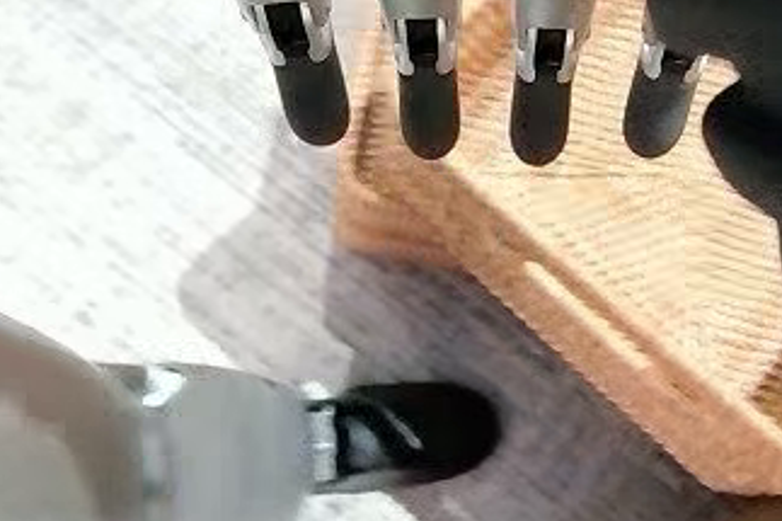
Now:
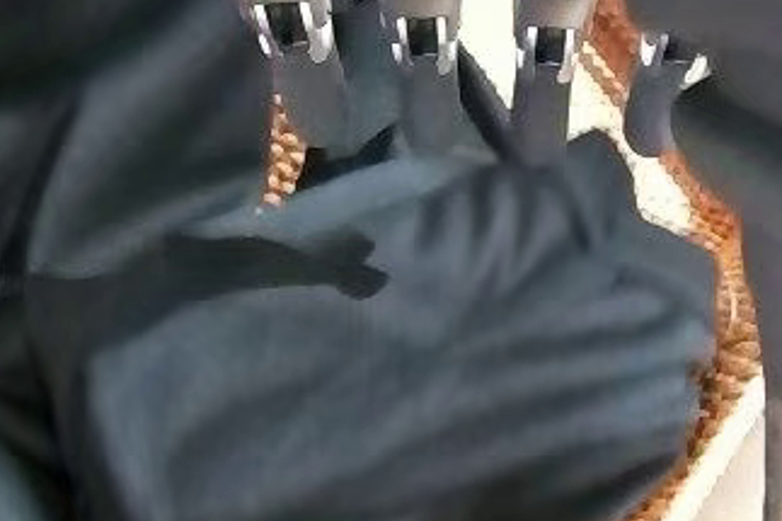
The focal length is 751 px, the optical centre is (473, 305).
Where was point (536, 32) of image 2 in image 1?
on the gripper
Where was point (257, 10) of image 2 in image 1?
on the gripper
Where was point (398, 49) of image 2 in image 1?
on the gripper
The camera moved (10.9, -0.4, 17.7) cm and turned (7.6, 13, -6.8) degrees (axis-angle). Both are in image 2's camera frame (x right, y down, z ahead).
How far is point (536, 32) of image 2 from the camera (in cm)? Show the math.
Match in image 1: it moves with the camera, so can't triangulate
Depth by eye: about 14.5 cm
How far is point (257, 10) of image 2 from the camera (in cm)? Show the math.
Match in image 1: it moves with the camera, so can't triangulate
Depth by eye: about 12.5 cm
